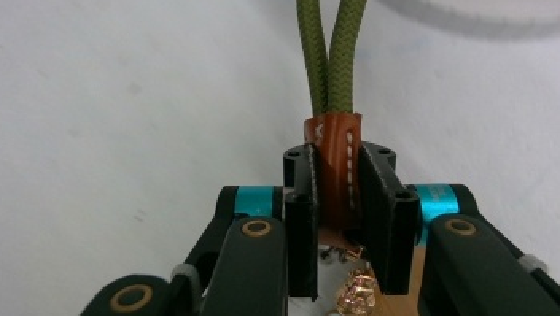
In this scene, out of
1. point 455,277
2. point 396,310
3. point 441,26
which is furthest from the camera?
point 441,26

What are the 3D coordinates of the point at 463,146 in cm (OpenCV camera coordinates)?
(7.6, -0.5, 13.8)

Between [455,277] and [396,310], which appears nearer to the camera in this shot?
[455,277]

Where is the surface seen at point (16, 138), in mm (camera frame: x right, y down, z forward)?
(-117, -8, 161)

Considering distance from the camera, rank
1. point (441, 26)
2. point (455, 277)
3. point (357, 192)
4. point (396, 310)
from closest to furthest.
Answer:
1. point (455, 277)
2. point (357, 192)
3. point (396, 310)
4. point (441, 26)

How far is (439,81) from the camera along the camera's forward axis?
0.142m

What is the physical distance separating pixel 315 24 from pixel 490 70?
0.091 metres

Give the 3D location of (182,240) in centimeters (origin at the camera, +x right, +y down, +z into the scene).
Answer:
(-4.1, 3.5, 14.7)

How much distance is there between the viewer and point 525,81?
0.138 meters

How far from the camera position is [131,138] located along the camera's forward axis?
15.5cm

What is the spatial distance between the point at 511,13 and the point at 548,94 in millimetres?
37

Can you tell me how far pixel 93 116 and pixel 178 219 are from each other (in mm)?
61

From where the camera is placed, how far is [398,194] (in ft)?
0.247

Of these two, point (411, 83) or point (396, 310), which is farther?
point (411, 83)

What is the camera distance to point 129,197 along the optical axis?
0.497ft

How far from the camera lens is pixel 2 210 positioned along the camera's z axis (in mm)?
158

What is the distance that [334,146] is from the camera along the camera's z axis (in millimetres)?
93

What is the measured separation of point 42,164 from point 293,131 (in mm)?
112

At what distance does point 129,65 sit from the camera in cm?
15.9

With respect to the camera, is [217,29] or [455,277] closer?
[455,277]

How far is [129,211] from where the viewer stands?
0.151 metres

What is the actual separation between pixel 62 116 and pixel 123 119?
0.093 feet

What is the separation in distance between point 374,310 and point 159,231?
0.300ft
